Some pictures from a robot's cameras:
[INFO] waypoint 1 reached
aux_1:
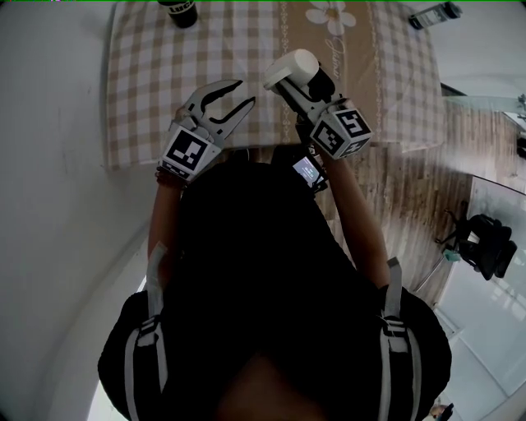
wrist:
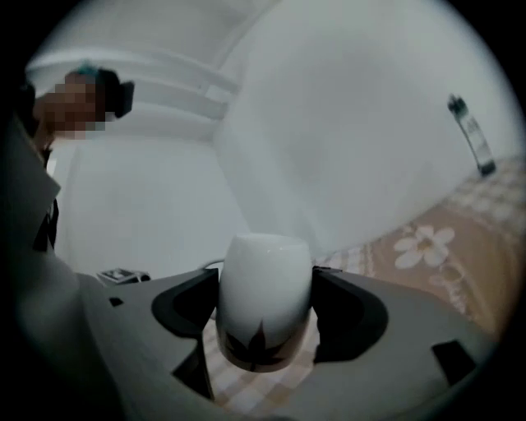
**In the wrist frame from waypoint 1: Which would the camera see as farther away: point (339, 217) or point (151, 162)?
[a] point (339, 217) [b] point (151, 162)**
b

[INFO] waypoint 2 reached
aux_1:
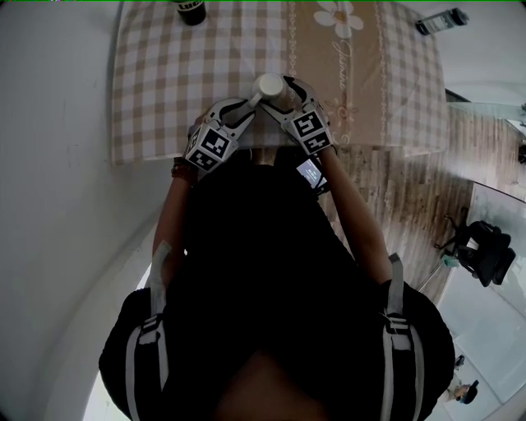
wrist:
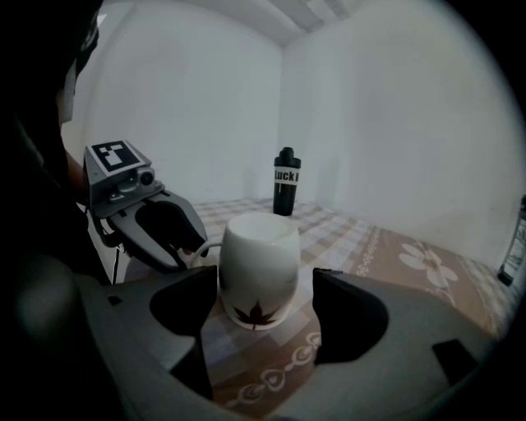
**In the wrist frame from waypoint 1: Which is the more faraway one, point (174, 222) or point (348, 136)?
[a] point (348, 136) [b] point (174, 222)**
b

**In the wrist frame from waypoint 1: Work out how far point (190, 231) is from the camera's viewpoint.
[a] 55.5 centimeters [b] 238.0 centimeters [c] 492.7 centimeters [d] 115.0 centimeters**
a

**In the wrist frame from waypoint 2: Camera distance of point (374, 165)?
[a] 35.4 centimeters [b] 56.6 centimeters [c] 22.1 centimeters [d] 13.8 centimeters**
a

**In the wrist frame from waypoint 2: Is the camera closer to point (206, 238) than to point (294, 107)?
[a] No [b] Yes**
b

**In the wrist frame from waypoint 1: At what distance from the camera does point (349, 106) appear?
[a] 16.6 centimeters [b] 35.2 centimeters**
b

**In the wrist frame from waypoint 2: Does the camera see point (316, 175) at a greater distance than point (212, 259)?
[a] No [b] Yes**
b

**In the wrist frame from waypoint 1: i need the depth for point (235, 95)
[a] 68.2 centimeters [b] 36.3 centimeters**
a

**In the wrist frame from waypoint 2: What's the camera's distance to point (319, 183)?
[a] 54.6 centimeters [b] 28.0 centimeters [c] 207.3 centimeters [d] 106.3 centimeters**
a

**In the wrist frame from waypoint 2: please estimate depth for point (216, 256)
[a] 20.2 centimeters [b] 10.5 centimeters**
a

